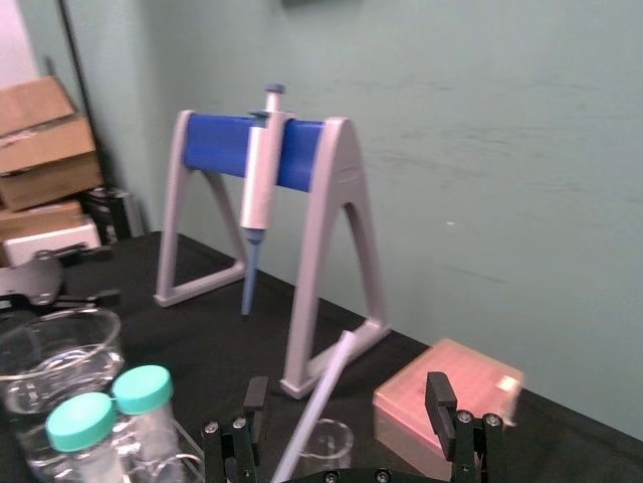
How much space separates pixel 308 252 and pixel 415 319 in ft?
1.723

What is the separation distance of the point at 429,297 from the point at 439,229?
14.7cm

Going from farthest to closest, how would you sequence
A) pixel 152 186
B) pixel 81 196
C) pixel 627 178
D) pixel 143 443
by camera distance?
pixel 81 196
pixel 152 186
pixel 627 178
pixel 143 443

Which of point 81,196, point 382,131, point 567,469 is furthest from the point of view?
point 81,196

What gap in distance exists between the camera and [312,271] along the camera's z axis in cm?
37.7

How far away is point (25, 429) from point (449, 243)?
2.109ft

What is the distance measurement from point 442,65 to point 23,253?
1.608m

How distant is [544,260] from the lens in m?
0.625

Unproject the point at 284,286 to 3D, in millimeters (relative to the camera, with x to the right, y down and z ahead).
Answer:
(-65, 62, 639)

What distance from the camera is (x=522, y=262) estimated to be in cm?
64.8

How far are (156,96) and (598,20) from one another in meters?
1.227

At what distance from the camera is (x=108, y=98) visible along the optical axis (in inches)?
61.40

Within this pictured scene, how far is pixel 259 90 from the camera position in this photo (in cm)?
94.9

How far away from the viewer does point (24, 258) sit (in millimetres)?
1488

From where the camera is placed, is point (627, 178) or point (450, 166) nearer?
point (627, 178)

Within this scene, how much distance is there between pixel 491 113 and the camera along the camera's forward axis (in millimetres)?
612

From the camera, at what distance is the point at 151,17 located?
118.2cm

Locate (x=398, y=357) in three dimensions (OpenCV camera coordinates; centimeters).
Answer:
(8.6, 12.9, 46.5)

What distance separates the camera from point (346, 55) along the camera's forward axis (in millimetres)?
758

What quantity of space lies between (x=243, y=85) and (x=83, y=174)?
104.5 cm

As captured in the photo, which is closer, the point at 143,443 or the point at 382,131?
the point at 143,443

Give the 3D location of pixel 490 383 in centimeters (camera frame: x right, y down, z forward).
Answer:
(14.6, 12.0, 34.7)
